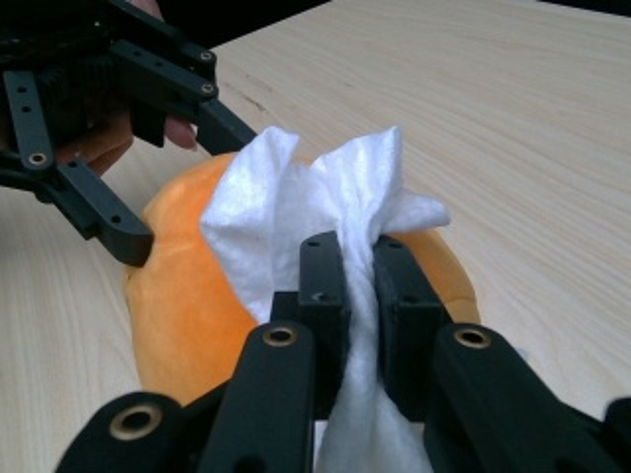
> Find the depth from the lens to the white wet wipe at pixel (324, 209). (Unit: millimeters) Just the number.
111
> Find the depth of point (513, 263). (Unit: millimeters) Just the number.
232
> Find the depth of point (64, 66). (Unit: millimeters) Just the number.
177
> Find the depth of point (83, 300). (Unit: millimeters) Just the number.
266
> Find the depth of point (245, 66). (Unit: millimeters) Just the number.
490
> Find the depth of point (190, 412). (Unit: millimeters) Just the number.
61
